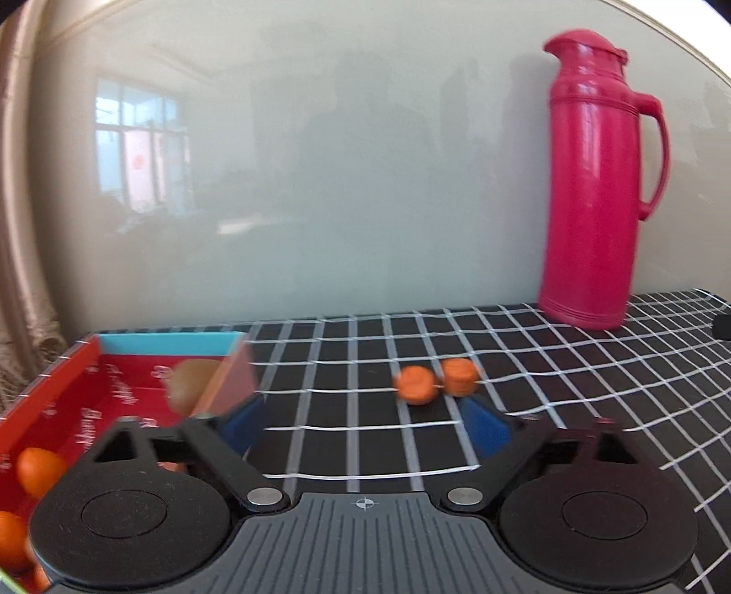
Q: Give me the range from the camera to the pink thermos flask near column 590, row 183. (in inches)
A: 12.2 in
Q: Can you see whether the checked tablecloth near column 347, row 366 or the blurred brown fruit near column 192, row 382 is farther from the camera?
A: The checked tablecloth
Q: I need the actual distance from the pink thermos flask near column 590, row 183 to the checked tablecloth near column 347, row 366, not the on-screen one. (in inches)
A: 13.5 in
